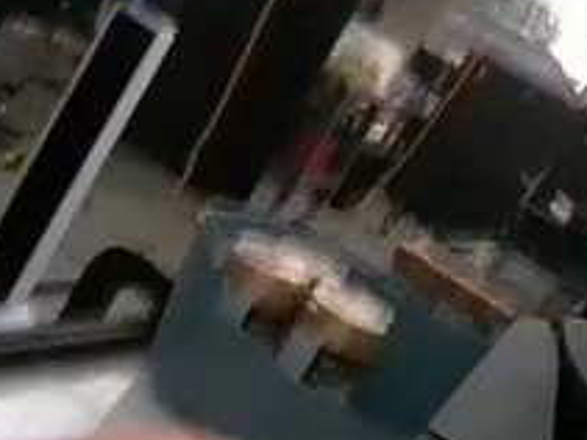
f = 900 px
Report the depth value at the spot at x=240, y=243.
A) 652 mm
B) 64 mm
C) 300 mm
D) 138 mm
A) 652 mm

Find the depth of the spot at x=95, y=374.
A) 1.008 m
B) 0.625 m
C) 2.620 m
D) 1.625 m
B) 0.625 m

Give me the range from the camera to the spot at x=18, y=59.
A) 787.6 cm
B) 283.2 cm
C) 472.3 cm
C) 472.3 cm

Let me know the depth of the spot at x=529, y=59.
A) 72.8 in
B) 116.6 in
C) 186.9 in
C) 186.9 in

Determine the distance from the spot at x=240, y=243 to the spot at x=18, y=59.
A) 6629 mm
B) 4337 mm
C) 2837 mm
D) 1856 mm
B) 4337 mm

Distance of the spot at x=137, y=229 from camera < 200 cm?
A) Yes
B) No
B) No

